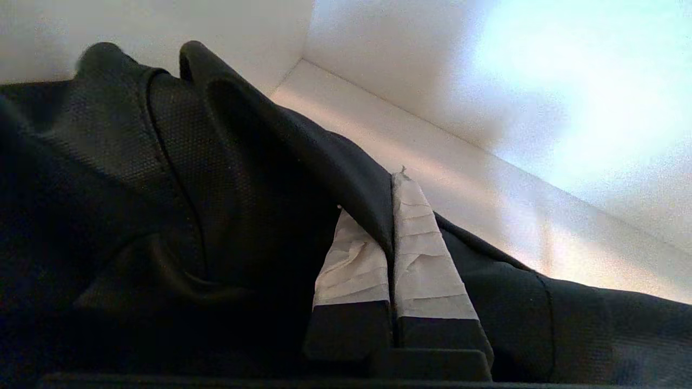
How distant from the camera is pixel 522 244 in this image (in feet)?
1.060

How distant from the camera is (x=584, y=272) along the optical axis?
0.323 meters

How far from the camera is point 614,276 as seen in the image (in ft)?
1.083

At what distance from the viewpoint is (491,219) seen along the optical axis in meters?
0.331

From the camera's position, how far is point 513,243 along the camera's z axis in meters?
0.322

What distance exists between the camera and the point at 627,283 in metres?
0.333
